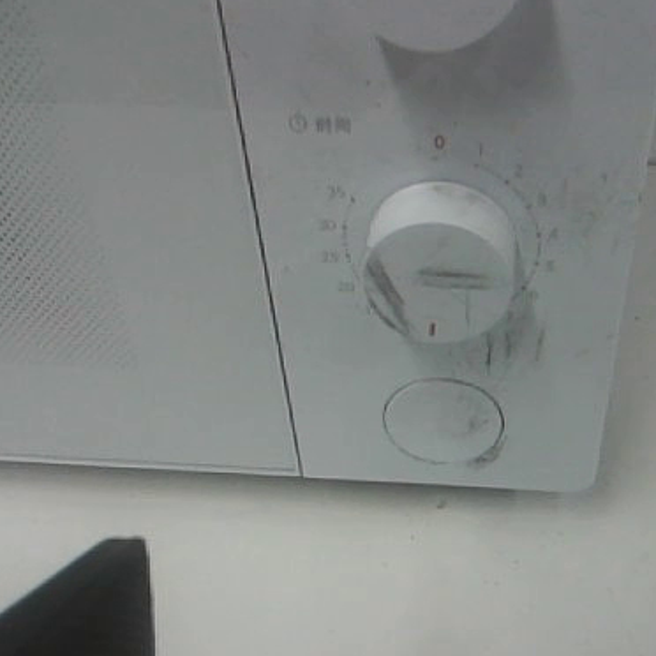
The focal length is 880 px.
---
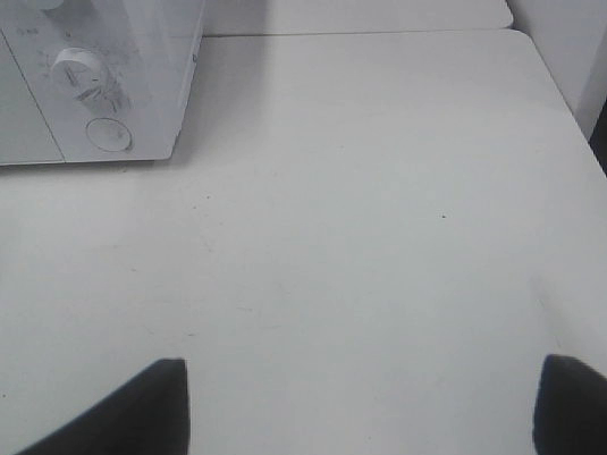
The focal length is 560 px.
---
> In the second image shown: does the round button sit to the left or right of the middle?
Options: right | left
left
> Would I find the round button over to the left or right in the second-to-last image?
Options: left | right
right
